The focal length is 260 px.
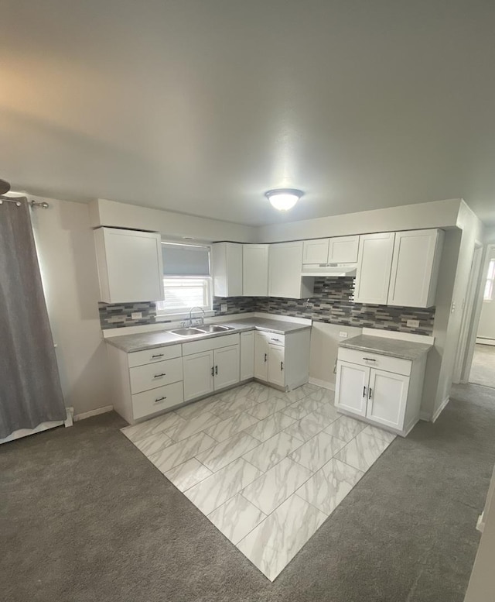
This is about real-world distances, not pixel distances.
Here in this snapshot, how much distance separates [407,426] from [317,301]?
1829mm

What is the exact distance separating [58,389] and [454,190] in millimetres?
4236

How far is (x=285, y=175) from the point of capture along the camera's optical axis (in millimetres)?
1911

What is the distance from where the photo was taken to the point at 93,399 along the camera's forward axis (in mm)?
3082

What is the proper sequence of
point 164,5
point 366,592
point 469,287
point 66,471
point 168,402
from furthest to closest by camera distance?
point 469,287 → point 168,402 → point 66,471 → point 366,592 → point 164,5

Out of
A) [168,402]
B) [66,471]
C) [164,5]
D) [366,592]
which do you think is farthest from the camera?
[168,402]

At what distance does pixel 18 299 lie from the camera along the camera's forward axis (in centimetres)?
247

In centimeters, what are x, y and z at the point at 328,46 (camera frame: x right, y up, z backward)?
(26, 82, -82)

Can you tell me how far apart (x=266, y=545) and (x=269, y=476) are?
537 mm

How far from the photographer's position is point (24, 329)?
8.25 feet

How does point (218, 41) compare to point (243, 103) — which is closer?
point (218, 41)

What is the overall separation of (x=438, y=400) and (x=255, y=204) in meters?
3.10

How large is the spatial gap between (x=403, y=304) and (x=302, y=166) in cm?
192

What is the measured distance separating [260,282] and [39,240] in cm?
277

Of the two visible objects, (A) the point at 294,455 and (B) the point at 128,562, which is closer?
(B) the point at 128,562

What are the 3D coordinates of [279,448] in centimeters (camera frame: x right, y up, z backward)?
(31, -141, -245)

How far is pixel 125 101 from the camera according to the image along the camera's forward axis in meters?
1.10

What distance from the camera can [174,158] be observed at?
65.5 inches

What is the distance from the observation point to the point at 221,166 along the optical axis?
5.82ft

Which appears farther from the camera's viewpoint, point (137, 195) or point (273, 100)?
point (137, 195)

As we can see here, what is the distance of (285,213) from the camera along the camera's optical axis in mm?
3107

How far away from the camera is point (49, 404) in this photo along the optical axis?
106 inches

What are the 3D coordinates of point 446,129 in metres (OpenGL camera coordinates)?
(0.98, 0.85, -1.26)
